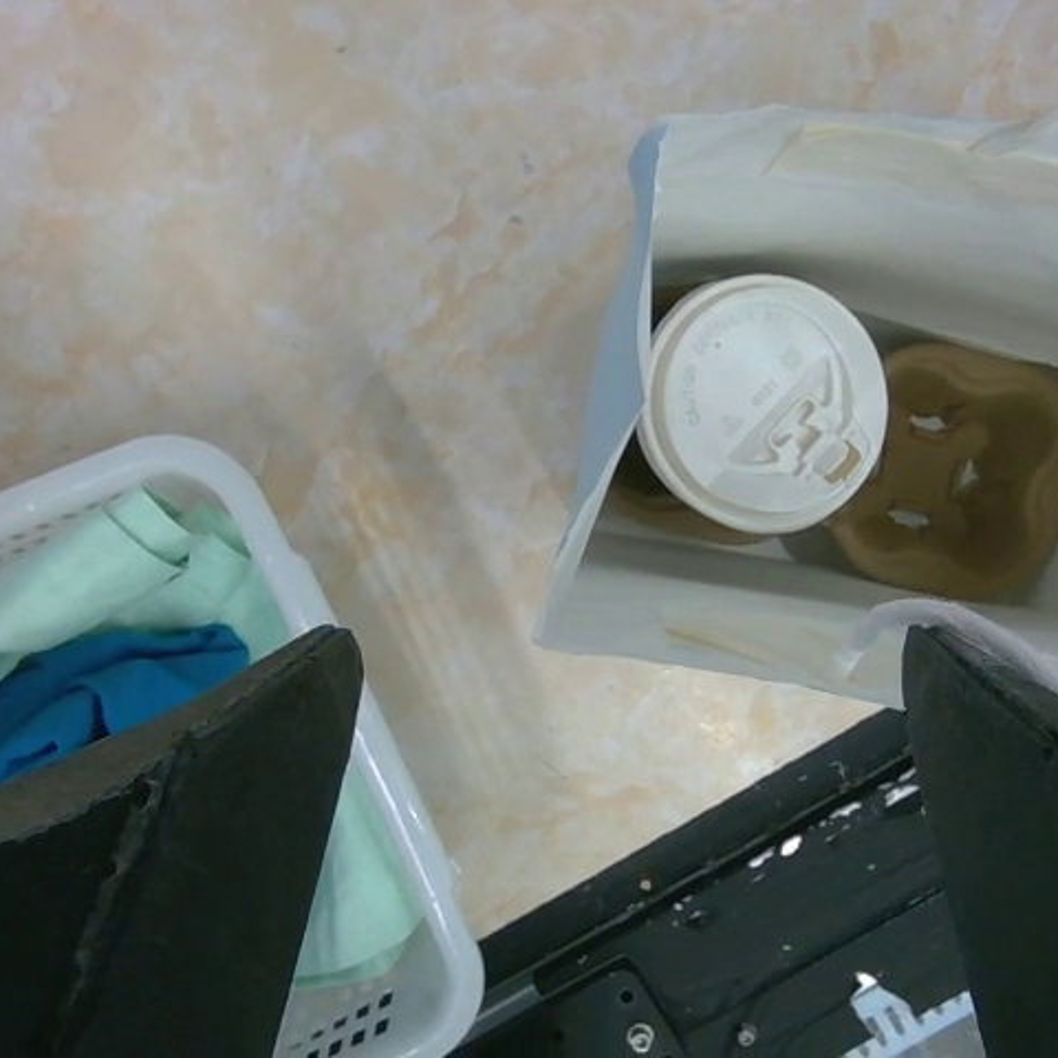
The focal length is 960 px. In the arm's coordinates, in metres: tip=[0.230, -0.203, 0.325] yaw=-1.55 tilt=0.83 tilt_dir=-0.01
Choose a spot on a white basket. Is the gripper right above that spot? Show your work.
White basket: pixel (402, 1015)
Spot straight below the gripper: (618, 599)
Gap right in the image ≈ -0.084 m
Gap up in the image ≈ -0.188 m
Image right, in the arm's axes = (cos(yaw), sin(yaw)) = (cos(-1.55), sin(-1.55)) = (0.021, -1.000)
Image up, in the arm's axes = (-sin(yaw), cos(yaw)) = (1.000, 0.021)
Move = gap right × image right + gap up × image up = -0.084 × (0.021, -1.000) + (-0.188) × (1.000, 0.021) = (-0.190, 0.080) m
Target = tip + move = (0.230, -0.203) + (-0.190, 0.080) = (0.040, -0.123) m
Distance to move = √((-0.190)² + 0.080²) = 0.206 m
Lined up (within 0.02 m)? 0.206 ≥ 0.02, so no
